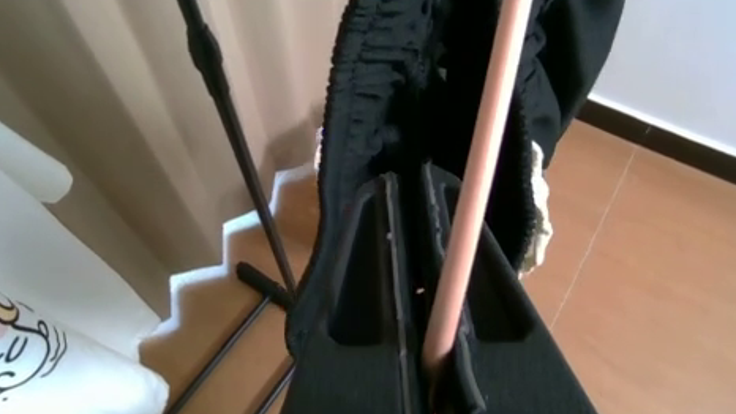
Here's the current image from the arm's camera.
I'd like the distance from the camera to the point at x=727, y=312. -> 1184 millimeters
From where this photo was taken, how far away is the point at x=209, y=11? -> 928 millimeters
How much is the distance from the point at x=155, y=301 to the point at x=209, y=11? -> 654 millimeters
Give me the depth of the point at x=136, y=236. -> 1080 millimeters
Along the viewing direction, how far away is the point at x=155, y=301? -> 1178 millimeters
